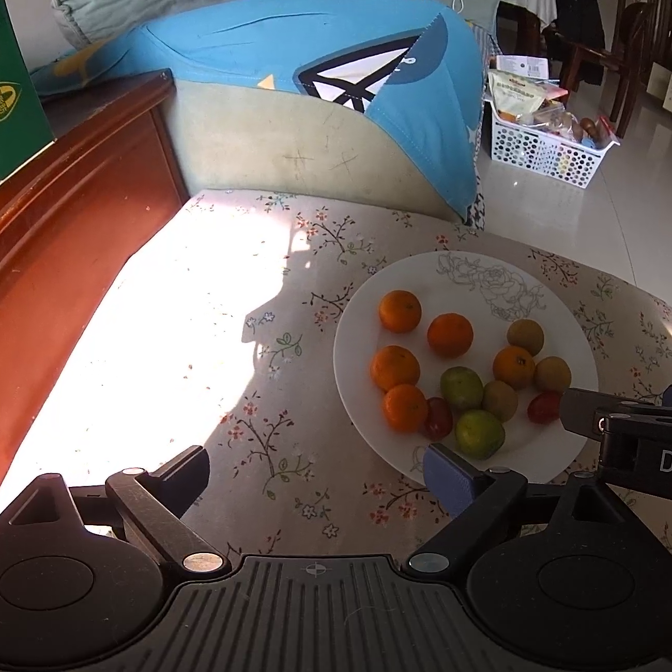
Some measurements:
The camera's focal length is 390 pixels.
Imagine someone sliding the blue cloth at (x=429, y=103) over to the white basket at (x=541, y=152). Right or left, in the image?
Right.
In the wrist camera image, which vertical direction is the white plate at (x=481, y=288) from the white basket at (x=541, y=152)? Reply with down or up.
Down.
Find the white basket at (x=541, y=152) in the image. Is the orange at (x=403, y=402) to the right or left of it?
Left.
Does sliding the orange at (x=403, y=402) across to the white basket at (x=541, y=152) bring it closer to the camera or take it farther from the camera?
Farther.
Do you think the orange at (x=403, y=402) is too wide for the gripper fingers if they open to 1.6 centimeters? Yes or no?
Yes.
